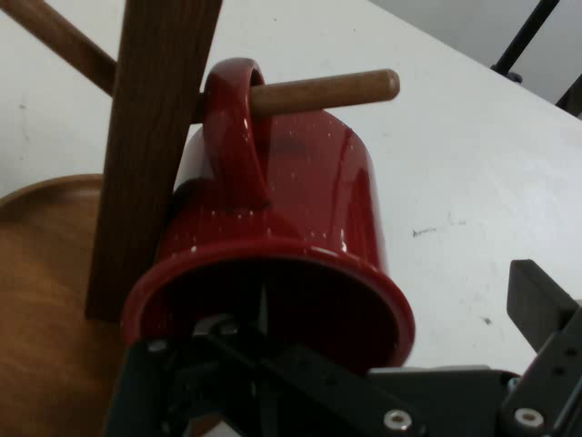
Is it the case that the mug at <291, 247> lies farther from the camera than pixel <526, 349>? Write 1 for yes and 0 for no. 0
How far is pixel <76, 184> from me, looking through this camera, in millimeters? 282 millimetres
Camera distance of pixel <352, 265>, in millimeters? 163 millimetres
